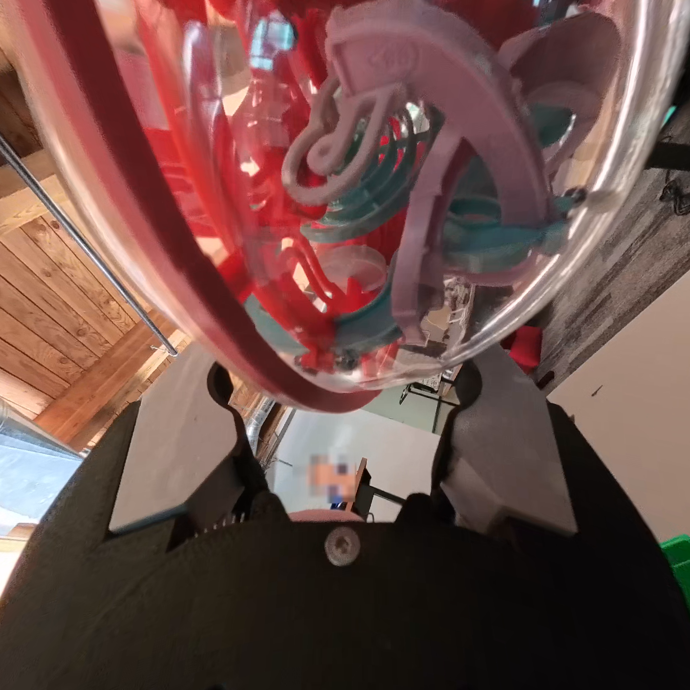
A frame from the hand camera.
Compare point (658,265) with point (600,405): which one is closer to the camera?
point (600,405)
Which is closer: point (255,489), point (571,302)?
point (255,489)
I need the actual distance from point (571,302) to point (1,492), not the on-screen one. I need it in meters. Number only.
3.69
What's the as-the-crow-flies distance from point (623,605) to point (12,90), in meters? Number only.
2.76
